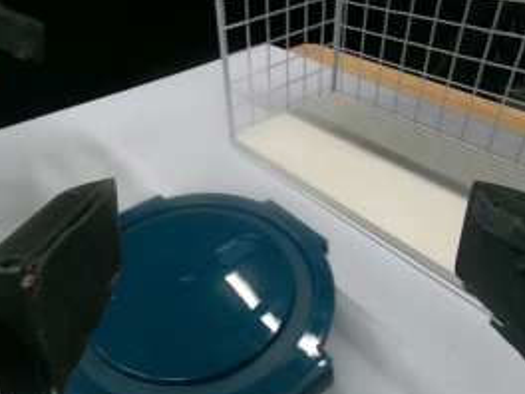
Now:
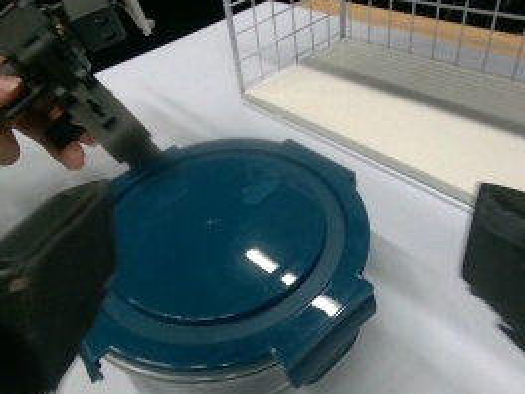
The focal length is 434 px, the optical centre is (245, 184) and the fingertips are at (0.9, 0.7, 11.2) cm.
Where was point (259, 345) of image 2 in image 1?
out of view
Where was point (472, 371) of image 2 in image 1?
out of view
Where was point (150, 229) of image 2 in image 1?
[126, 280]
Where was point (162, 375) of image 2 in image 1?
out of view
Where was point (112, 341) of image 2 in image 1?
out of view
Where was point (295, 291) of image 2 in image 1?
[258, 358]
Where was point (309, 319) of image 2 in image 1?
[268, 388]
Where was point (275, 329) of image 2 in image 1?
out of view
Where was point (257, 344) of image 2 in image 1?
out of view
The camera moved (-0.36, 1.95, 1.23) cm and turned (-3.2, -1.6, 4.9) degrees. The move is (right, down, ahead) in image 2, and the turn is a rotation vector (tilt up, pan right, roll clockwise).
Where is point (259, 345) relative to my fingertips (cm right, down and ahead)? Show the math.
Same point in image 1: out of view, so can't triangulate
Estimated depth ≈ 15.9 cm
Right of the camera = (x - centre x) · depth / focal length = (259 - 245) · 15.9 / 434 = 0.5 cm
Down from the camera = (y - centre y) · depth / focal length = (345 - 184) · 15.9 / 434 = 5.9 cm
Offset = (right, down, depth) - fingertips = (0.5, 5.9, 15.9) - (0.9, 0.7, 11.2) = (-0.4, 5.2, 4.7) cm
Between the fingers? no
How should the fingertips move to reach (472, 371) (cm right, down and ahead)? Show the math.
Same point in image 1: out of view, so can't triangulate
Estimated depth ≈ 20.6 cm
Right of the camera ≈ 10.9 cm
Down from the camera ≈ 9.0 cm
Offset = (right, down, depth) - fingertips = (10.9, 9.0, 20.6) - (0.9, 0.7, 11.2) = (10.0, 8.3, 9.4) cm
Between the fingers? no
